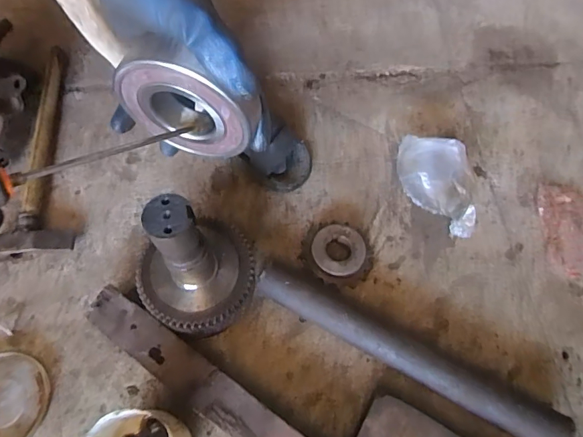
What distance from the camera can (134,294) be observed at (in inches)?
23.61

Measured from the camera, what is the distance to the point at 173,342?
51.4cm

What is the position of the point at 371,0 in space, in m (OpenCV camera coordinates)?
(0.154, -0.426, 0.857)

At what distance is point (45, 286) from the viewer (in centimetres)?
59.4

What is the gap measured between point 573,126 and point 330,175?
40.7cm

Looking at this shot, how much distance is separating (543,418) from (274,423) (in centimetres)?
29.4

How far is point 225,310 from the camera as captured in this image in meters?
0.477

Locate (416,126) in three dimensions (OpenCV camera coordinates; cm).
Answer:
(20.3, -15.0, 72.3)

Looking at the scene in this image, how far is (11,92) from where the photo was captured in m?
0.587

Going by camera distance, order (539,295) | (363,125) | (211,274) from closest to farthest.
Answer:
(211,274) < (539,295) < (363,125)

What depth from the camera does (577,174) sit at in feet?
2.264

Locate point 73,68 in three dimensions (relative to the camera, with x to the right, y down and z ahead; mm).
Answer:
(-384, -264, 744)

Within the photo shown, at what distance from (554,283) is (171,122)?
0.549 m

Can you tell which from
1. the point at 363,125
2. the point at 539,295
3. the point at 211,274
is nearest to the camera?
the point at 211,274

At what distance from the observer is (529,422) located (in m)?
0.488

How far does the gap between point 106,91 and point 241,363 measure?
19.75 inches

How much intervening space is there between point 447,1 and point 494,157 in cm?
36.7

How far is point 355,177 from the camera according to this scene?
2.212 feet

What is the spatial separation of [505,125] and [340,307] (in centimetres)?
42.5

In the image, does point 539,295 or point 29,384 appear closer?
point 29,384

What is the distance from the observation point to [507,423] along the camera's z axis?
502mm

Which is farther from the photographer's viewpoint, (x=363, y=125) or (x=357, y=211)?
(x=363, y=125)

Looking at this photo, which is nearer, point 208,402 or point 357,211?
point 208,402
